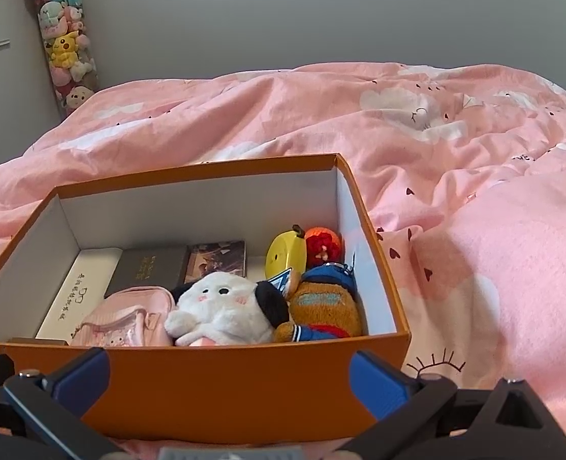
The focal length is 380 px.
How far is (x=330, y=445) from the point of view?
22.2 centimetres

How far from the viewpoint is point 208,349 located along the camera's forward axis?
173 mm

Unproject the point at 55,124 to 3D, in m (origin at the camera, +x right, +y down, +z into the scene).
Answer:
(-1.260, -0.631, 1.817)

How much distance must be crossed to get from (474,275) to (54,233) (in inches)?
15.40

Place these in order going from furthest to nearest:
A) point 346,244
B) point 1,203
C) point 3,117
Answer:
point 3,117 > point 1,203 > point 346,244

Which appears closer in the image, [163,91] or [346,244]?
[346,244]

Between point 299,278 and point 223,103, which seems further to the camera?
point 223,103

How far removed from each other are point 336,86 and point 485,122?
37.1cm

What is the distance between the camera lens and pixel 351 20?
5.697ft

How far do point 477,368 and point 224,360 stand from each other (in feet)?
0.598

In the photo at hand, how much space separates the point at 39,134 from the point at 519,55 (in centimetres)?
270.1

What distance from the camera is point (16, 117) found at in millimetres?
1501

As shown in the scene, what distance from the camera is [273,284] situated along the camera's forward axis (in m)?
0.284

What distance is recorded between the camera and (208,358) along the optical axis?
0.177 metres

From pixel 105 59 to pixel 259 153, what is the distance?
1.897 meters

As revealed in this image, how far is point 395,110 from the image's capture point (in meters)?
0.604

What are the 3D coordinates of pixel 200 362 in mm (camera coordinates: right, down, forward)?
(-40, 66, 179)

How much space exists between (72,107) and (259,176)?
193.1 cm

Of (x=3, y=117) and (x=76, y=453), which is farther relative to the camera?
(x=3, y=117)

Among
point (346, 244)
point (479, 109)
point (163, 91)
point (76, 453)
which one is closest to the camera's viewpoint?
point (76, 453)

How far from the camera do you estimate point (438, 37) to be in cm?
173.7

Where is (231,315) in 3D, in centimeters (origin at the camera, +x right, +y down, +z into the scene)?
(-3.4, 5.8, 25.1)

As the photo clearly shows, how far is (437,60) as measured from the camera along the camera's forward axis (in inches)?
71.08
